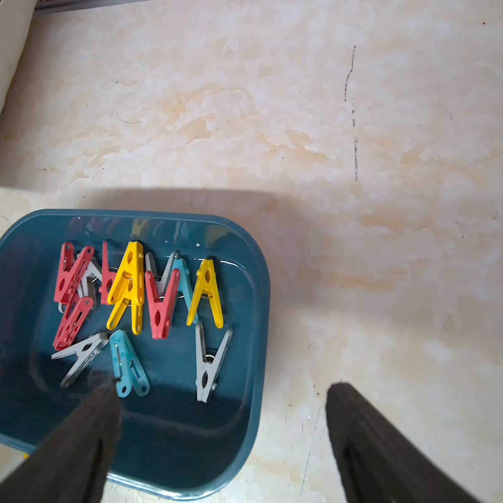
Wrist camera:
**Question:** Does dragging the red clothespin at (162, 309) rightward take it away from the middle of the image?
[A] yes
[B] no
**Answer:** [B]

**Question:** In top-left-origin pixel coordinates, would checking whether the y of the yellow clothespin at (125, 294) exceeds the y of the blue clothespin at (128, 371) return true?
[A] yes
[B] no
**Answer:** [B]

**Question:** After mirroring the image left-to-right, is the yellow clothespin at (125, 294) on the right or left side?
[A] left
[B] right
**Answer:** [B]

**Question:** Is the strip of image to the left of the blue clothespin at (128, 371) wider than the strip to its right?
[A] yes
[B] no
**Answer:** [B]

